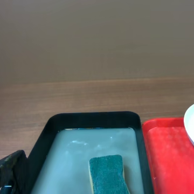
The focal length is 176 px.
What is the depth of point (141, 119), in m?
0.416
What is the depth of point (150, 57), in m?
0.597
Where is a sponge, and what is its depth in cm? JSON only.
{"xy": [108, 173], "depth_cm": 25.3}
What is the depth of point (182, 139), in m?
0.348
